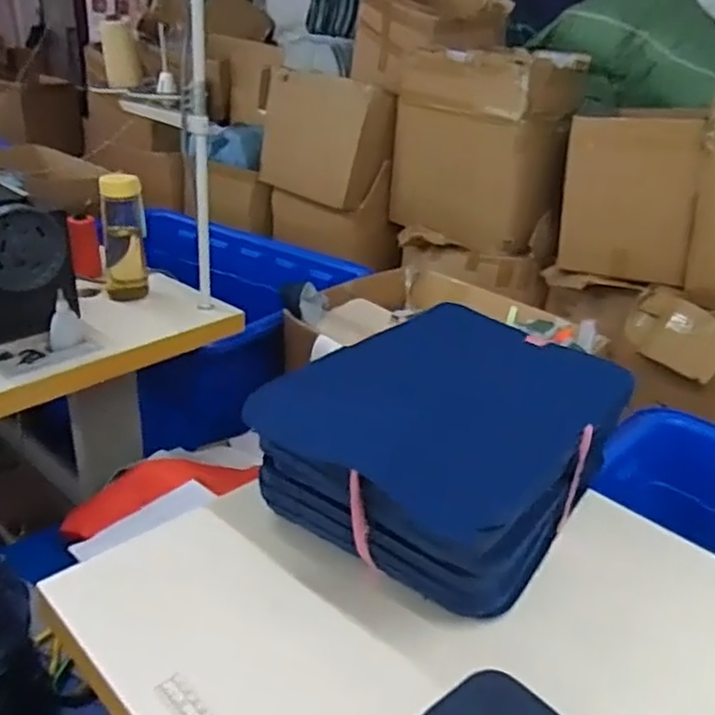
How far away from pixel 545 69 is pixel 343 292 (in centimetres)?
119.8

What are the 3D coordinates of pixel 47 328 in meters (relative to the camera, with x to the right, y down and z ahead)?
(-0.461, -0.042, 1.003)

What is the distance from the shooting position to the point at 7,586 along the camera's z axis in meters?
0.641

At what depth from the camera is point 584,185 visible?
2305 millimetres

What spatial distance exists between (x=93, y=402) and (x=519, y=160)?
1765 mm

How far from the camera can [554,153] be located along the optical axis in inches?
92.01

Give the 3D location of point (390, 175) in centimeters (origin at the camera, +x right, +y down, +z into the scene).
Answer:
(13.8, -75.6, 280.3)

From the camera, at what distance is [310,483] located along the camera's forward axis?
0.632 m

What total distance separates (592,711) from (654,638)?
0.310 feet

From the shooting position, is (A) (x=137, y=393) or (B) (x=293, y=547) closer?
(B) (x=293, y=547)

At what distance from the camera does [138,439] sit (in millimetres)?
1263

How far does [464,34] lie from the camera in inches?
105.40

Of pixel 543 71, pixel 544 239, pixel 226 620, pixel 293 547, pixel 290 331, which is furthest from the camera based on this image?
pixel 544 239

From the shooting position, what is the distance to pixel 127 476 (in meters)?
1.034

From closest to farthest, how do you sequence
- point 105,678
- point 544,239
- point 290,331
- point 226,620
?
point 105,678, point 226,620, point 290,331, point 544,239

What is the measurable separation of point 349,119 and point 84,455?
6.456 ft

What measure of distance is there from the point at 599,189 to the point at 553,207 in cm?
17.8

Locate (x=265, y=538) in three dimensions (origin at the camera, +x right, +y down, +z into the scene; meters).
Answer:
(-0.088, 0.173, 0.645)

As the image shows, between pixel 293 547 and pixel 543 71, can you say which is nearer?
pixel 293 547

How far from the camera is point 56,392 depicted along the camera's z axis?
3.218 ft

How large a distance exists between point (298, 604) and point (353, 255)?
245.4cm

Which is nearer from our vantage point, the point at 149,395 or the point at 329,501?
the point at 329,501

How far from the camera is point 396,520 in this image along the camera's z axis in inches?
23.17
